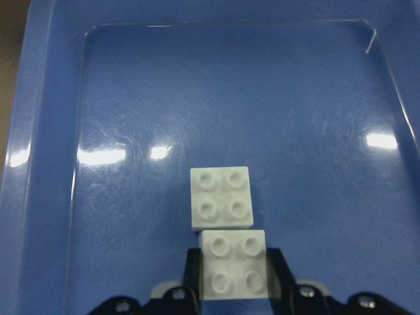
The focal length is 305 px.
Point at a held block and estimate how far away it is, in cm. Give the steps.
Location: (234, 264)
Opposite edges: (232, 231), (235, 298)
Apparent size = sqrt((235 - 232)^2 + (298 - 231)^2) = 67 px
Real size ≈ 3.1 cm
Distance from the camera = focal length * real size / apparent size = 305 * 3.1 / 67 = 14.1 cm
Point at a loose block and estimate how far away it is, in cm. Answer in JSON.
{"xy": [221, 206], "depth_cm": 15.8}
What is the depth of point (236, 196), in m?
0.160
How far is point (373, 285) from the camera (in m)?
0.167
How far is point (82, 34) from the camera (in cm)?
21.2
